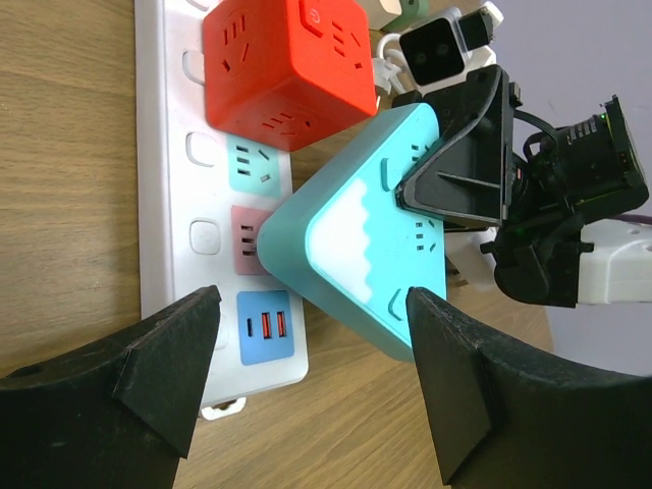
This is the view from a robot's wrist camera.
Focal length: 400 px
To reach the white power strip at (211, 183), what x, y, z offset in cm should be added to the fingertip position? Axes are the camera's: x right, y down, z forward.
(-4.9, -4.7, 3.6)
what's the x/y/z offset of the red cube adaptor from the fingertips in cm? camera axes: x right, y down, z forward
(-1.0, -8.7, 0.5)
